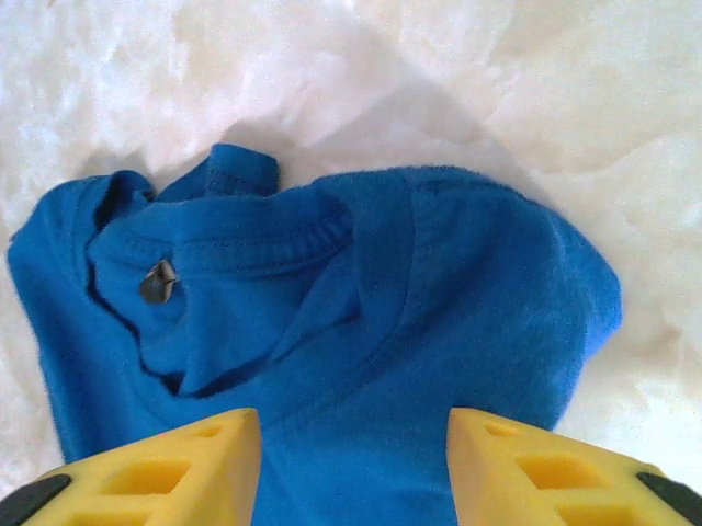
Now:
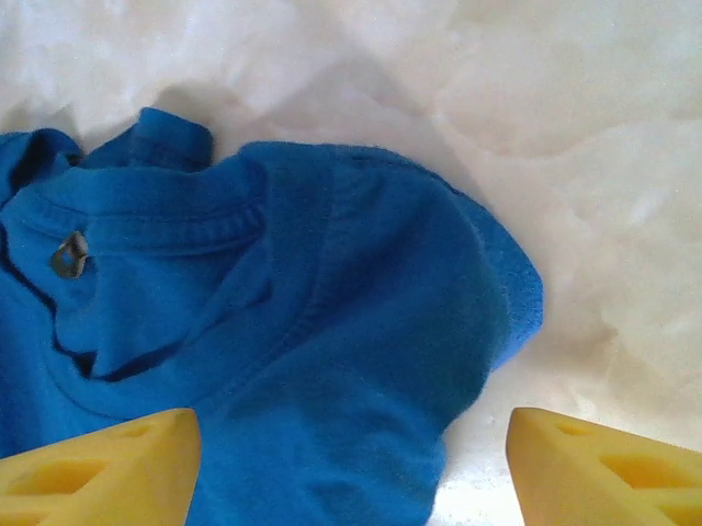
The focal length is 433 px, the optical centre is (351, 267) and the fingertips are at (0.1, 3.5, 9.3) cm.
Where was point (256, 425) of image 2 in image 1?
[347, 440]
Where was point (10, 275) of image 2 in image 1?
[97, 306]
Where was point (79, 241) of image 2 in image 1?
[166, 268]
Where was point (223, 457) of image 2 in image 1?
[313, 471]
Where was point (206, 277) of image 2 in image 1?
[288, 296]
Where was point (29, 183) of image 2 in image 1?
[110, 221]
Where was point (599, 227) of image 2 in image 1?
[652, 232]
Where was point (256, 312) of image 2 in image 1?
[345, 330]
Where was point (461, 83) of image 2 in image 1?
[505, 111]
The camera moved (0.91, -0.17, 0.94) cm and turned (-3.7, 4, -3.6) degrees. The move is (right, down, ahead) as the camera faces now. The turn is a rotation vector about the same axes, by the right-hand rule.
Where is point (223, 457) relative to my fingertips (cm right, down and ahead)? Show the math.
Match in image 1: (313, 471)
Lens distortion: small
Corrected for the turn = (313, 471) rotated by (3.7, -4, 3.6) degrees = (272, 436)
Disparity in x = 272 − 223 = 49 px
Pixels from centre = 272 − 351 = -79 px
Depth = (focal length × move right − pixels from centre × move ahead) ÷ disparity = (433 × 0.91 − (-79) × 0.94) ÷ 49 = (394.03 − (-74.26)) ÷ 49 = 468.29 ÷ 49 = 9.6 cm
Right of the camera = (x − centre x) × depth ÷ focal length = (223 − 351) × 9.6 ÷ 433 = -2.8 cm
Down from the camera = (y − centre y) × depth ÷ focal length = (457 − 267) × 9.6 ÷ 433 = 4.2 cm
From the fingertips = (right, down, depth) − fingertips = (-2.8, 4.2, 9.6) − (0.1, 3.5, 9.3) = (-2.9, 0.7, 0.3) cm
If I closed now, would that point be between the fingertips? maybe
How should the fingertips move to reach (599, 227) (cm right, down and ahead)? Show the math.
Match in image 1: (652, 232)
Lens distortion: small, but there's too little parallax to triangulate reliably
Estimated depth ≈ 9.5 cm
Right of the camera = (x − centre x) × depth ÷ focal length = (599 − 351) × 9.5 ÷ 433 = 5.4 cm
Down from the camera = (y − centre y) × depth ÷ focal length = (227 − 267) × 9.5 ÷ 433 = -0.9 cm
From the fingertips = (right, down, depth) − fingertips = (5.4, -0.9, 9.5) − (0.1, 3.5, 9.3) = (5.3, -4.4, 0.2) cm
If I closed now, would that point be between the fingertips? no
